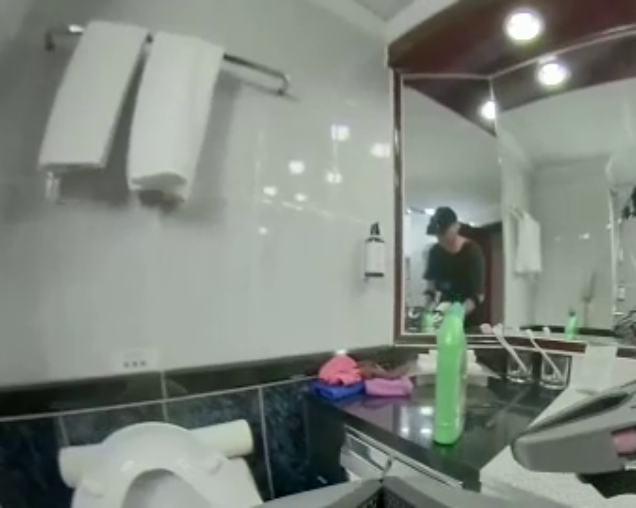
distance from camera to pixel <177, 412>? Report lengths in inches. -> 21.9 inches
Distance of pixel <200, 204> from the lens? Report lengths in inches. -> 26.3 inches
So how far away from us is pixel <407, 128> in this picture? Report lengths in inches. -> 41.1 inches
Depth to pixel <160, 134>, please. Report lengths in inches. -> 21.4 inches
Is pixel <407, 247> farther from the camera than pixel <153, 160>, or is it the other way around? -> pixel <407, 247>
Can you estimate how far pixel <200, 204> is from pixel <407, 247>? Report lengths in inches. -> 25.4 inches
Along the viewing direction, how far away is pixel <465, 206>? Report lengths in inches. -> 38.5 inches
